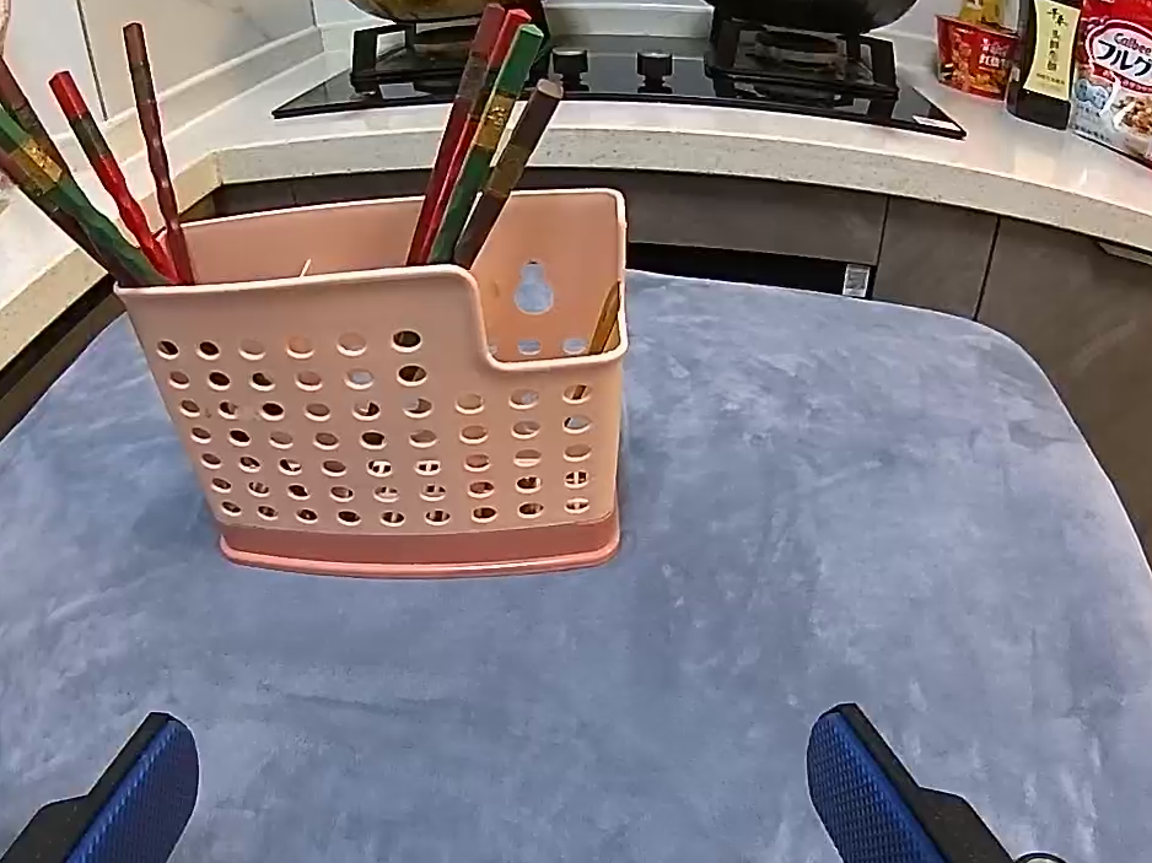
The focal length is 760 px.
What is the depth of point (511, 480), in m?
0.298
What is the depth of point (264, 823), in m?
0.248
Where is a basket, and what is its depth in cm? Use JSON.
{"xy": [366, 413], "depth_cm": 27.5}
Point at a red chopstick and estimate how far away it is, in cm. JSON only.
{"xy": [496, 25], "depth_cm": 19.7}
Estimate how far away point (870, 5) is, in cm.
62.2
